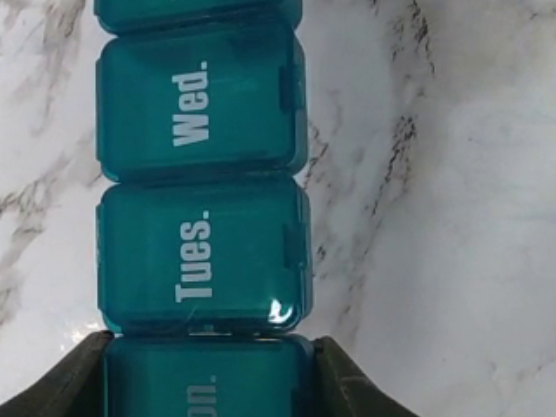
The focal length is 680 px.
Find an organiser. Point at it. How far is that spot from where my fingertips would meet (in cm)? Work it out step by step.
Where the fingertips would meet: at (215, 354), depth ≈ 14.9 cm
Organiser: at (198, 99), depth ≈ 12.6 cm
Ahead = object depth - fingertip depth = 12.6 - 14.9 = -2.3 cm
Right of the fingertips ≈ -0.2 cm
Down from the fingertips ≈ -5.0 cm
Distance = √(ahead² + right² + down²) = √((-2.3)² + (-0.2)² + (-5.0)²) = 5.5 cm
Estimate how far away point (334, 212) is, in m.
0.214
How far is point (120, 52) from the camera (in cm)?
13.3
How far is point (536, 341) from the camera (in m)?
0.196
